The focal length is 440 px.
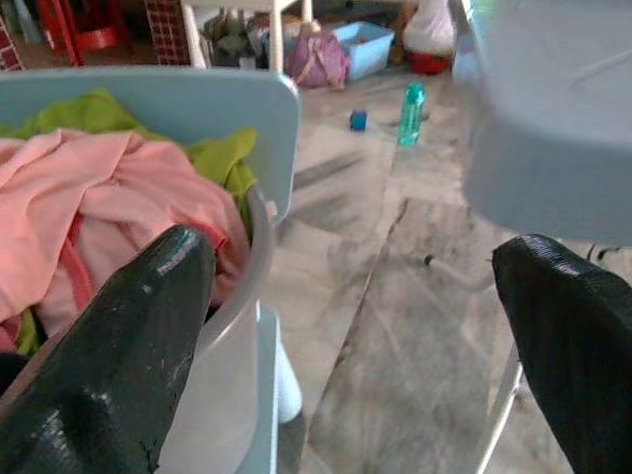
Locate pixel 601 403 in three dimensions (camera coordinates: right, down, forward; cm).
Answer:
(4.5, 2.6, 6.7)

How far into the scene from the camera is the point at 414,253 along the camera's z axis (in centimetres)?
107.9

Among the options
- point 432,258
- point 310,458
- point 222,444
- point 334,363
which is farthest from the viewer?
point 432,258

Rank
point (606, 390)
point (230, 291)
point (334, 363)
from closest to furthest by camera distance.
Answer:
1. point (606, 390)
2. point (230, 291)
3. point (334, 363)

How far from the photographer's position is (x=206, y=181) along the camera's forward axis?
331 millimetres

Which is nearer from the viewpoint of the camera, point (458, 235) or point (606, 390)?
point (606, 390)

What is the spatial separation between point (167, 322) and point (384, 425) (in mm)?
817

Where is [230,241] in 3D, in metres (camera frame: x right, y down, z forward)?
(-0.061, 0.004, 0.308)

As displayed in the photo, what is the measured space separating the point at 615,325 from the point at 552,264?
0.71 inches

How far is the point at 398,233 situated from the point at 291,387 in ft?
1.744

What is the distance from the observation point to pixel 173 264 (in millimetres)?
80

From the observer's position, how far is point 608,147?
14.6cm

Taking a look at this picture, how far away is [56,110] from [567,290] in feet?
1.458

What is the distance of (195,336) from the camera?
0.306 feet

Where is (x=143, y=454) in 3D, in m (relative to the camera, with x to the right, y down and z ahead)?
(-0.027, 0.034, 0.069)

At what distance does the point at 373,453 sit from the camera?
0.772m

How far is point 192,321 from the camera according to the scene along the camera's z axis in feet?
0.295

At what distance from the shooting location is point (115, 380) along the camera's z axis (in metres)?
0.059

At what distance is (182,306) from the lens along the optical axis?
3.29 inches

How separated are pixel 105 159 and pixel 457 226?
39.27 inches

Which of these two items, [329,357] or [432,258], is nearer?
[329,357]

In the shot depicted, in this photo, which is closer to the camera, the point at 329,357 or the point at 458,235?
the point at 329,357

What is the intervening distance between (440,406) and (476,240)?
18.32 inches
